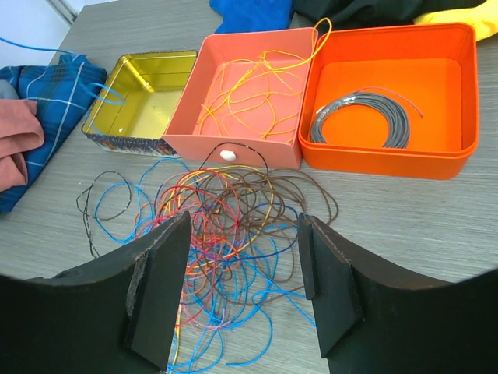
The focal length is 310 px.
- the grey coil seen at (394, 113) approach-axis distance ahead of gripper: 0.240 m
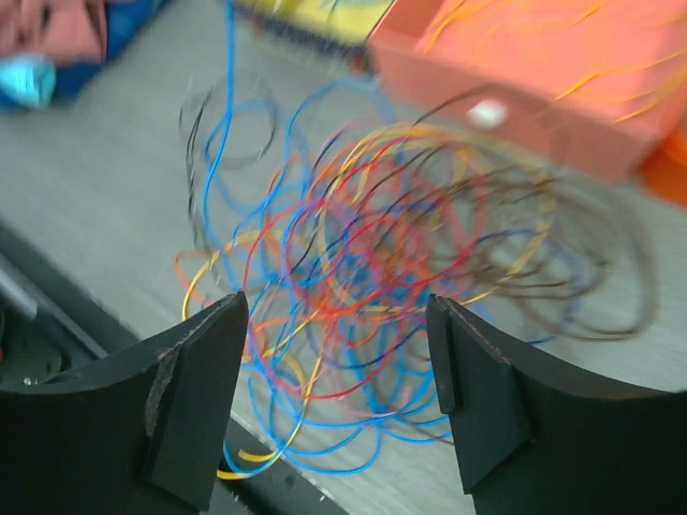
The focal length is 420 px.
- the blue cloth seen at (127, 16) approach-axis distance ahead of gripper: 0.373 m
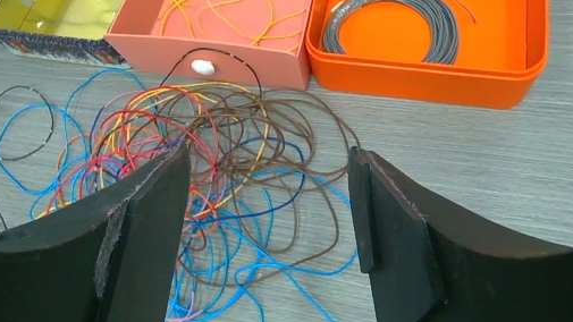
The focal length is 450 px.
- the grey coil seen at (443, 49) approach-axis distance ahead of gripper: 0.210 m
